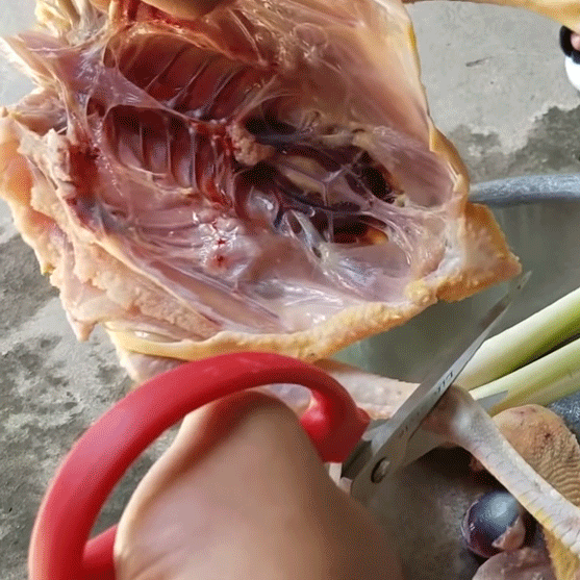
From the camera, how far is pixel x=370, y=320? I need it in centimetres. about 52.4cm
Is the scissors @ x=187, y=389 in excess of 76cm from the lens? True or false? false
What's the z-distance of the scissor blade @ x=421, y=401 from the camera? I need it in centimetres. about 51.9cm
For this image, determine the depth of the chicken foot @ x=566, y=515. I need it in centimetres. about 54.5cm
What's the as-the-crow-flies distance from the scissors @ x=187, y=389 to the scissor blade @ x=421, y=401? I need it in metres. about 0.114m
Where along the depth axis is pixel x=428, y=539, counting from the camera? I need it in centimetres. about 63.5cm
